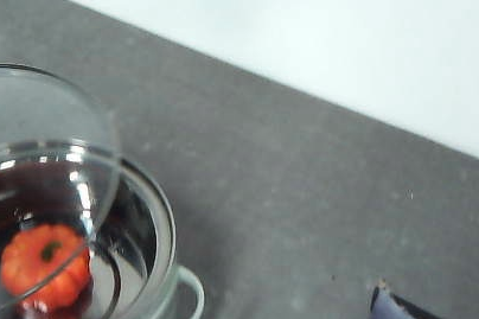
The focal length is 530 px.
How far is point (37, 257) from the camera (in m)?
0.479
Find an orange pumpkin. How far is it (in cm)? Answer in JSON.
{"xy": [40, 249], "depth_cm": 48.3}
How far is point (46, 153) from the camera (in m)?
0.518
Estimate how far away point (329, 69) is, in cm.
78.0
